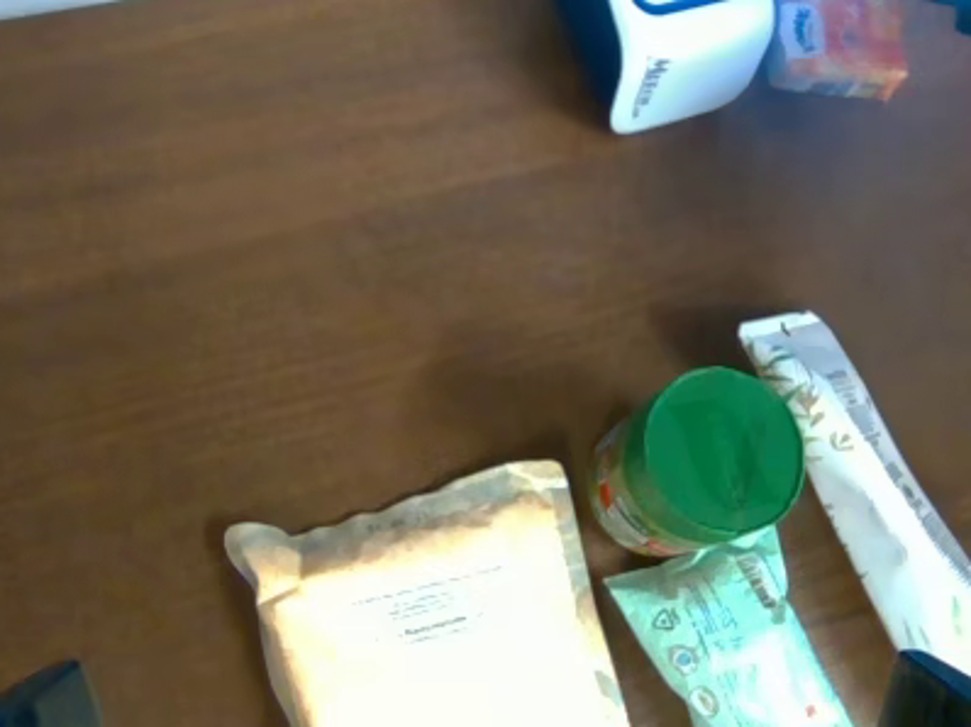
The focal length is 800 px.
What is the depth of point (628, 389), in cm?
39.2
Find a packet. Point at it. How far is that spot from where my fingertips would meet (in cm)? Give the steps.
Where the fingertips would meet: at (486, 701), depth ≈ 9.5 cm
Packet: at (435, 647), depth ≈ 32.4 cm
Forward = object depth − fingertip depth = 32.4 − 9.5 = 22.9 cm
Right of the fingertips ≈ -2.3 cm
Down from the fingertips ≈ 5.9 cm
Distance = √(forward² + right² + down²) = √(22.9² + (-2.3)² + 5.9²) = 23.8 cm
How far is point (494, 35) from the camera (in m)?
0.436
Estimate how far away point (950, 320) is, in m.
0.433
